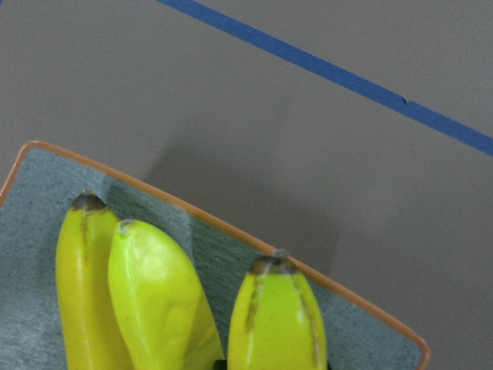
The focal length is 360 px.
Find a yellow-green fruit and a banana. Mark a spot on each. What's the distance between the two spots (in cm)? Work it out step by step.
Yellow-green fruit: pixel (276, 327), depth: about 11.9 cm
Banana: pixel (165, 319), depth: about 12.5 cm
Offset in the image plane: about 3.8 cm
Depth offset = 12.5 - 11.9 = 0.6 cm
Total distance = sqrt(offset in the image plane^2 + depth offset^2) = sqrt(3.8^2 + 0.6^2) = 3.8 cm
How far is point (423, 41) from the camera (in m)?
0.223
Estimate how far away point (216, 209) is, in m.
0.225
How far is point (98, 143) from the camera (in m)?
0.230
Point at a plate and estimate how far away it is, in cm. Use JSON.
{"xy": [367, 338], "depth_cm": 16.1}
